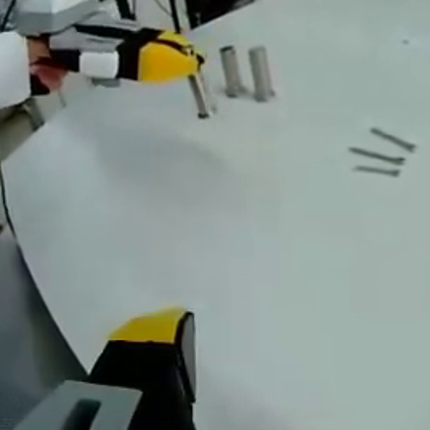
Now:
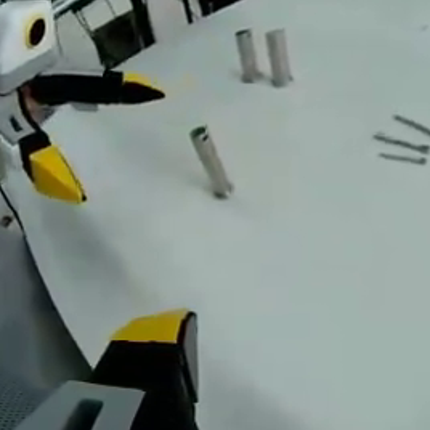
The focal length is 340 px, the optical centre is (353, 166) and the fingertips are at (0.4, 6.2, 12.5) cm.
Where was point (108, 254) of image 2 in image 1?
[100, 261]
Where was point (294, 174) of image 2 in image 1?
[276, 186]
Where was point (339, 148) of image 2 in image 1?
[321, 161]
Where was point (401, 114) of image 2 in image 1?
[379, 127]
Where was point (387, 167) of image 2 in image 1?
[368, 179]
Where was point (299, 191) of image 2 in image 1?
[281, 203]
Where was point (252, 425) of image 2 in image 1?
[244, 427]
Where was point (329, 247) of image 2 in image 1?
[310, 255]
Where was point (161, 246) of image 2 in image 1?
[151, 253]
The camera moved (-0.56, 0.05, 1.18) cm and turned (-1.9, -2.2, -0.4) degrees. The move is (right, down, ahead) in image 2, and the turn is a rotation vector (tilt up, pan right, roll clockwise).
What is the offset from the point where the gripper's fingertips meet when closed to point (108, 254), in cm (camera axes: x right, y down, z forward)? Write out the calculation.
In image 1: (100, 261)
Lens distortion: too large to triangulate
Depth ≈ 21.6 cm
Right of the camera ≈ -19.9 cm
Down from the camera ≈ 7.1 cm
Offset = (right, down, depth) − fingertips = (-19.9, 7.1, 21.6) − (0.4, 6.2, 12.5) = (-20.3, 0.9, 9.1) cm
Between the fingers? no
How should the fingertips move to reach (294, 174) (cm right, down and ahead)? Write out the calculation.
In image 1: (276, 186)
Lens distortion: small
Corrected for the turn = (276, 186) rotated by (1.9, 2.2, 0.4) degrees = (290, 174)
Parallax in x = 290 − 294 = -4 px, too small to triangulate
Depth ≈ 27.5 cm
Right of the camera = (x − centre x) × depth ÷ focal length = (294 − 353) × 27.5 ÷ 340 = -4.8 cm
Down from the camera = (y − centre y) × depth ÷ focal length = (174 − 166) × 27.5 ÷ 340 = 0.6 cm
Offset = (right, down, depth) − fingertips = (-4.8, 0.6, 27.5) − (0.4, 6.2, 12.5) = (-5.2, -5.6, 15.0) cm
Between the fingers? no
